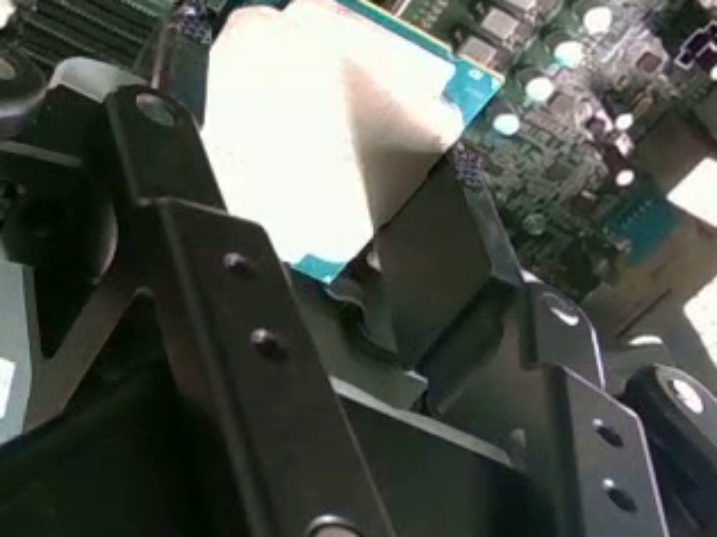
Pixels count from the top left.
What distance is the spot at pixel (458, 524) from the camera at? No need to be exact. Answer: 88 mm
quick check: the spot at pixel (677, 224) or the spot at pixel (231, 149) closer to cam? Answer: the spot at pixel (231, 149)
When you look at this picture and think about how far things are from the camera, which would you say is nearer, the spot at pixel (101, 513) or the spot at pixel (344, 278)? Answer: the spot at pixel (101, 513)
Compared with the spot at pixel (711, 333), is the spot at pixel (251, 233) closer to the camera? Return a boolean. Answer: true
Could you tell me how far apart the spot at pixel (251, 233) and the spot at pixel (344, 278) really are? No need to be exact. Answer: 212 mm
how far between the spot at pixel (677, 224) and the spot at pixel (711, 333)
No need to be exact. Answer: 41 mm
